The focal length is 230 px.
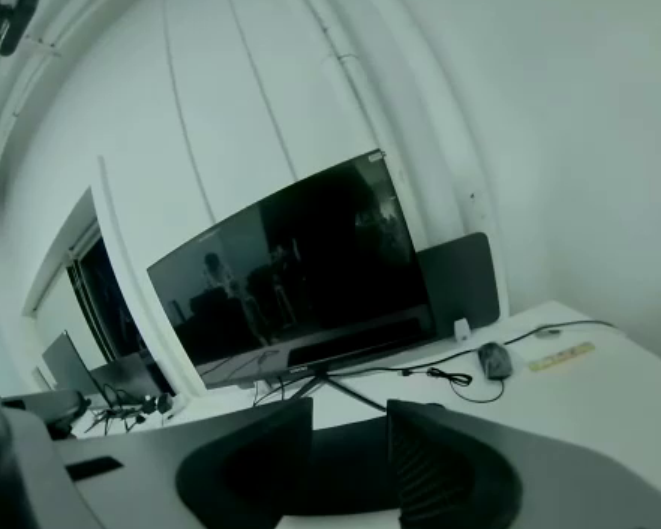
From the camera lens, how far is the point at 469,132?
0.504 meters

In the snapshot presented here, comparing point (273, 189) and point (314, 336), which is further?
point (273, 189)

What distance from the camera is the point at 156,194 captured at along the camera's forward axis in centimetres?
73.5

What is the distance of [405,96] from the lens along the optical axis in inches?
21.65

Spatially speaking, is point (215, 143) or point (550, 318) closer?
point (550, 318)

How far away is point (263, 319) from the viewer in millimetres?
475

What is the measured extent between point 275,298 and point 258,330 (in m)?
0.090

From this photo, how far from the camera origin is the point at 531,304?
54.0cm

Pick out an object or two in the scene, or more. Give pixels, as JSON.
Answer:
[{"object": "mat", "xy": [343, 469]}]

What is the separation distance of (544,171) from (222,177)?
38.41 inches

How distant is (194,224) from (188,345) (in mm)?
406

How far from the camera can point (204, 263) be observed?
0.480 metres

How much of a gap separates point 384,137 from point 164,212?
77.0 cm

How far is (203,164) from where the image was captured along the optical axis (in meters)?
0.691

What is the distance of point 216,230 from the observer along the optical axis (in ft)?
1.511

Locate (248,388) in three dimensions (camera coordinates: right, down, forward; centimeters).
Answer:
(-27.4, 39.3, 65.1)

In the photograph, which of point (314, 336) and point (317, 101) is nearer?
point (314, 336)

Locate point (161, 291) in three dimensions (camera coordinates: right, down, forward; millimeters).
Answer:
(-440, 59, 522)
